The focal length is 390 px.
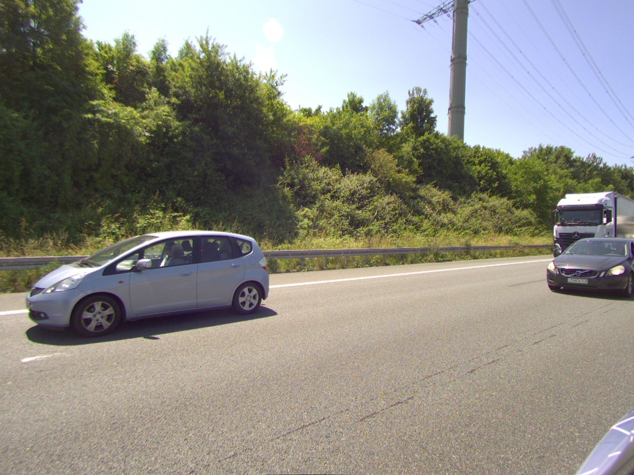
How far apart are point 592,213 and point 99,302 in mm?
27028

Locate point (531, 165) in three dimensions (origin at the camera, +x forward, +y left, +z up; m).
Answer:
(45.91, -24.81, 8.00)

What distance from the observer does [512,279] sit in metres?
13.2

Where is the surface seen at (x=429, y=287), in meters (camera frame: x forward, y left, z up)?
(11.07, -3.13, -1.34)

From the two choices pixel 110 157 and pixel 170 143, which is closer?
pixel 110 157

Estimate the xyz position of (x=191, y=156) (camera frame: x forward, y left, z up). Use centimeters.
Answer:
(1933, 622, 389)

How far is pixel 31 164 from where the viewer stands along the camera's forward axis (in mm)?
14131

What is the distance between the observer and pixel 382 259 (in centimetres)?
1961

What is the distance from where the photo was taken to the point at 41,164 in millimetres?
14793

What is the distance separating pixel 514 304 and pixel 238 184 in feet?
59.7

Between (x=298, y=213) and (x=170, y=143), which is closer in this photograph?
(x=170, y=143)

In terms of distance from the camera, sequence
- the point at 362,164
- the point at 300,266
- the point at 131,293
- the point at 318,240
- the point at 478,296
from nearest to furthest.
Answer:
the point at 131,293 < the point at 478,296 < the point at 300,266 < the point at 318,240 < the point at 362,164

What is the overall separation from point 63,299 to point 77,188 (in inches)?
508

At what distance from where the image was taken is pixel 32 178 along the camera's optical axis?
13.8 meters

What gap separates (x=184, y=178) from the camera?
61.6 feet

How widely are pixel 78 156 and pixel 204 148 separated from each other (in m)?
6.03

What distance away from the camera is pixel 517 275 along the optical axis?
560 inches

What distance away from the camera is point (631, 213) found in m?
25.6

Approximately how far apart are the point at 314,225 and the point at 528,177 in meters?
35.1

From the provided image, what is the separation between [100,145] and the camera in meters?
16.4

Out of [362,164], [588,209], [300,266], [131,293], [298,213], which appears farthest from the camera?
[362,164]

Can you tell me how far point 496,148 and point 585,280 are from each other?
50.6 meters
